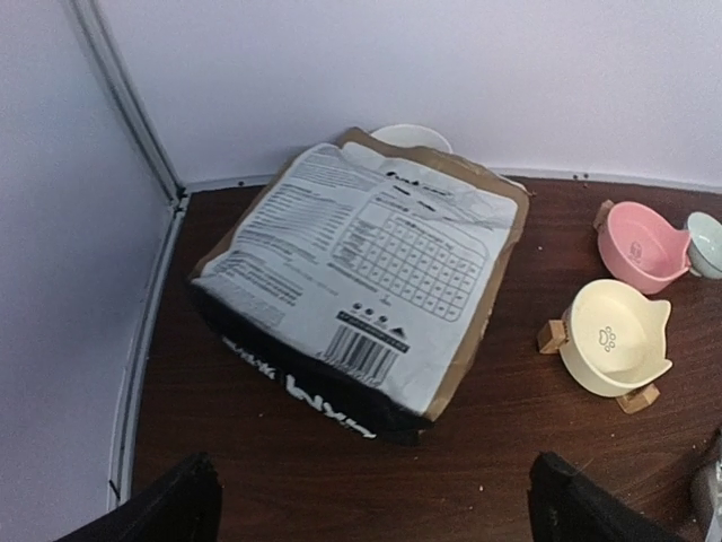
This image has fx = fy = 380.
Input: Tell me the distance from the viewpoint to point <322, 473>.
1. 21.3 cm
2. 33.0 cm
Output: 2
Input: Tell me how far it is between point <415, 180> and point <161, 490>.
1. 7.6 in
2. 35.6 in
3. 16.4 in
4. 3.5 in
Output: 3
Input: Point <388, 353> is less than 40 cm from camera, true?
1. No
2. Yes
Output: 2
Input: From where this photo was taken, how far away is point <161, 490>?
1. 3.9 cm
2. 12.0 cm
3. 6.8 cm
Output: 3
